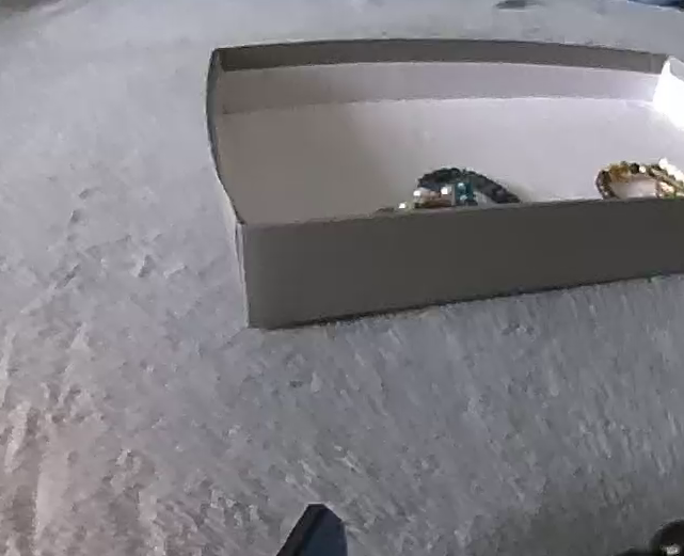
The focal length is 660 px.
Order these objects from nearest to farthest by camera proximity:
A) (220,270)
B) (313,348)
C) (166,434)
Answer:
(166,434) → (313,348) → (220,270)

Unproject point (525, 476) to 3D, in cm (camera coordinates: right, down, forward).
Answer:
(4.4, 4.9, 15.3)

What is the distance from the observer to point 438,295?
20.8 cm

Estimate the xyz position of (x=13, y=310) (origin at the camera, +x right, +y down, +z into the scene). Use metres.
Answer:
(-0.117, 0.008, 0.210)

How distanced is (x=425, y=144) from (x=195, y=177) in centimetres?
11.2

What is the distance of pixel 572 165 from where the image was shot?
0.306m

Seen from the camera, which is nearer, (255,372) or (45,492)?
(45,492)

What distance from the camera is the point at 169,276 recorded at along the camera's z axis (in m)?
0.225

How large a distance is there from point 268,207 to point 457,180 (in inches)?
2.99

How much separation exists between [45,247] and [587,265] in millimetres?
206

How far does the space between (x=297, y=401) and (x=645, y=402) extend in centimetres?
10.0

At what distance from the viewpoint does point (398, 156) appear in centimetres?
30.5

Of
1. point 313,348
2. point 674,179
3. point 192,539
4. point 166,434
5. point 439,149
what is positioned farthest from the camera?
point 439,149

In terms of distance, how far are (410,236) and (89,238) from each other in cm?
13.3

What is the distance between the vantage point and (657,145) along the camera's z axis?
0.337 m

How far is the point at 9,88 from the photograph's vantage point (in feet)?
1.313

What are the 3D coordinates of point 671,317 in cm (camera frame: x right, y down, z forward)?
(11.4, 1.3, 20.9)

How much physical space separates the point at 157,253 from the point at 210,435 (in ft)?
0.303

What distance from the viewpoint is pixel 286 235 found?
0.182 metres

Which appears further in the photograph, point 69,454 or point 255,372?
point 255,372

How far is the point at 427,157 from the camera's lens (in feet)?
1.007

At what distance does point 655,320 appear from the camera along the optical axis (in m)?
0.207

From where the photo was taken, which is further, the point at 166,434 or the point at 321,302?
the point at 321,302
